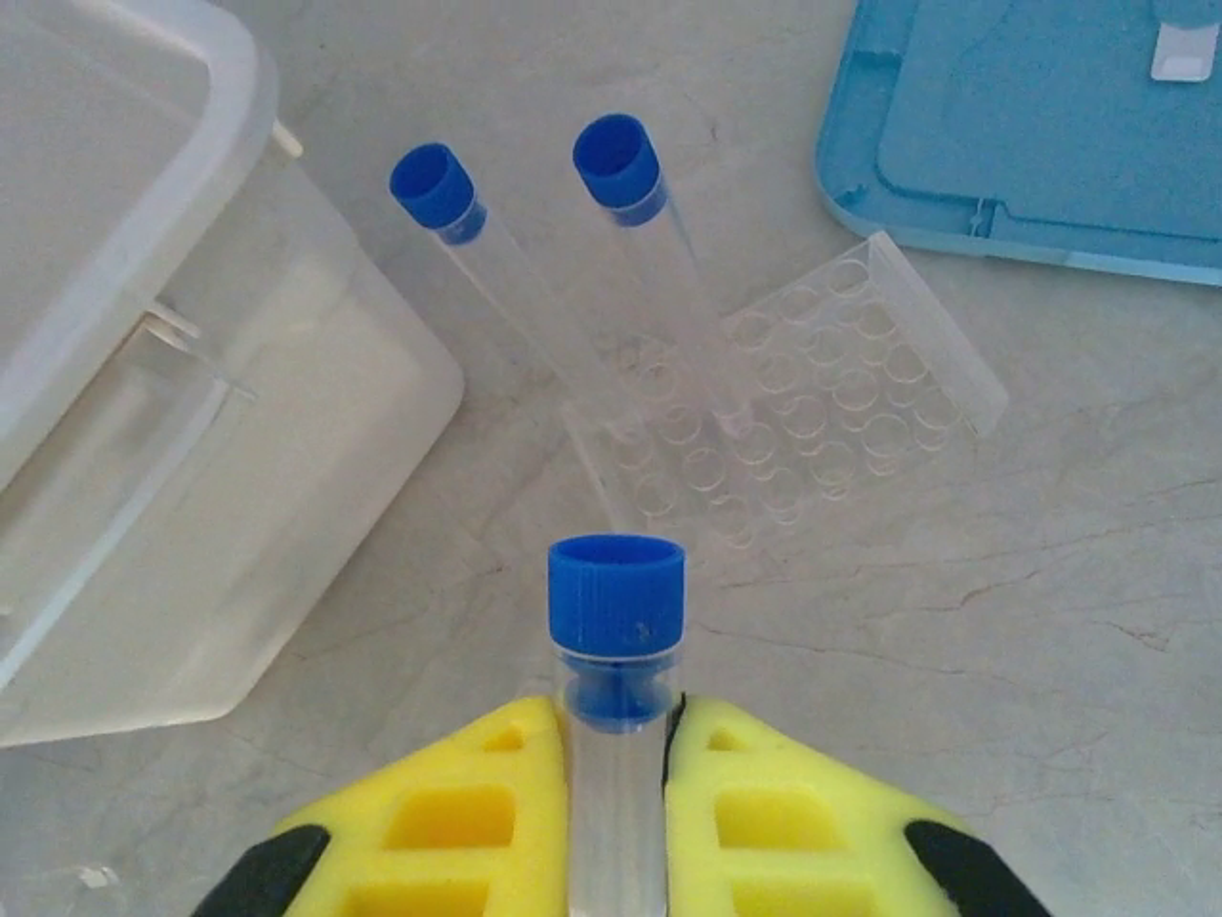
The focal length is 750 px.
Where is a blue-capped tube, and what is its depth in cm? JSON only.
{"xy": [613, 583], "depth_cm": 7.9}
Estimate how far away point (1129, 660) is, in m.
0.232
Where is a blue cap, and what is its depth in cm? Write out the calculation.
Pixel: (617, 163)
Endpoints: (596, 121), (646, 220)
Size in the image = √((646 − 596)² + (220 − 121)²) = 111 px
True size ≈ 2.1 cm
Depth = focal length × true size / size in the image = 750 × 2.1 / 111 = 14.2 cm
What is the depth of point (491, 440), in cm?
32.4
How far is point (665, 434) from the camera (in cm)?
29.9
